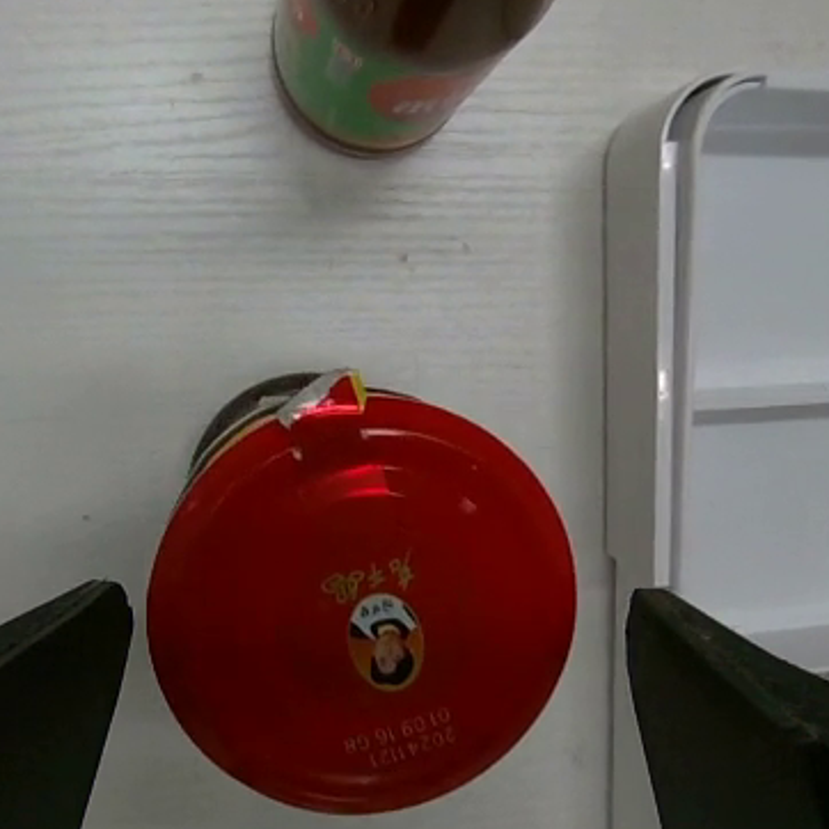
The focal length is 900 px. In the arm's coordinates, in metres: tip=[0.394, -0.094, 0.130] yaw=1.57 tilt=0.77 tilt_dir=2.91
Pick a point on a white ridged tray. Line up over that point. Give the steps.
White ridged tray: pixel (640, 520)
Spot straight below the gripper: (371, 606)
Error right in the image ≈ 0.091 m
Error up in the image ≈ -0.002 m
Image right, in the arm's axes = (cos(yaw), sin(yaw)) = (cos(1.57), sin(1.57)) = (0.001, 1.000)
Image up, in the arm's axes = (-sin(yaw), cos(yaw)) = (-1.000, 0.001)
Move = error right × image right + error up × image up = 0.091 × (0.001, 1.000) + (-0.002) × (-1.000, 0.001) = (0.002, 0.091) m
Goal = tip + move = (0.394, -0.094) + (0.002, 0.091) = (0.396, -0.003) m
Distance to move = √(0.002² + 0.091²) = 0.091 m
Lined up before the move (within 0.02 m)? 0.091 ≥ 0.02, so no
